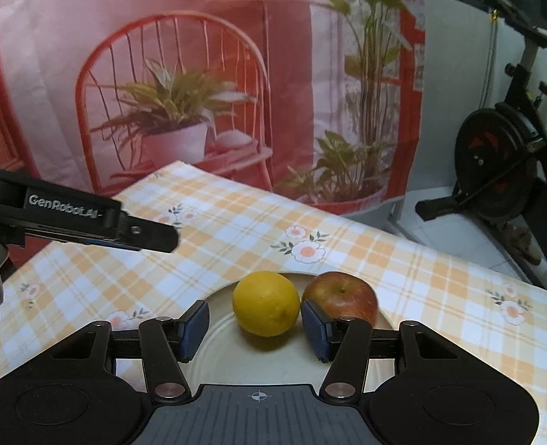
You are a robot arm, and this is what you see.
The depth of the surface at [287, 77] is 23 in.
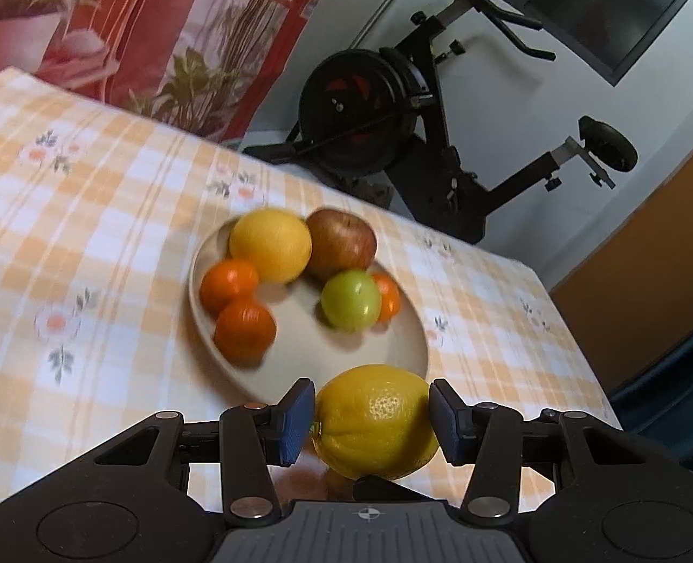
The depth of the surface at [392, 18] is 56 in.
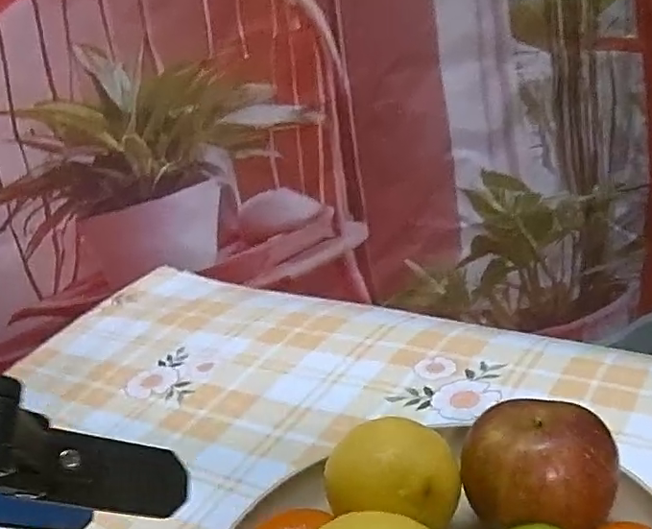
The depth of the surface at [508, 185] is 33 in.
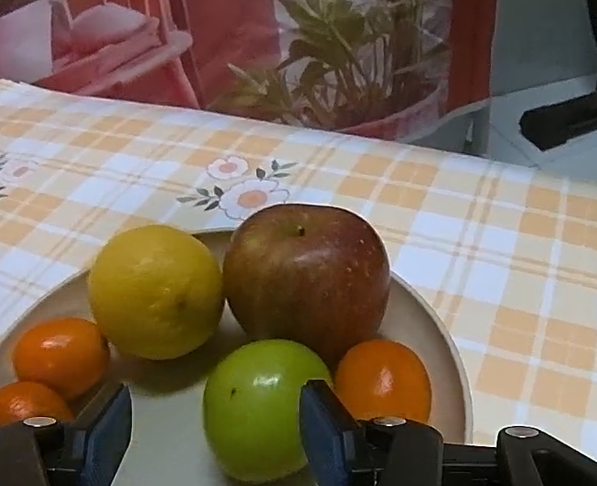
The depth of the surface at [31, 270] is 13 in.
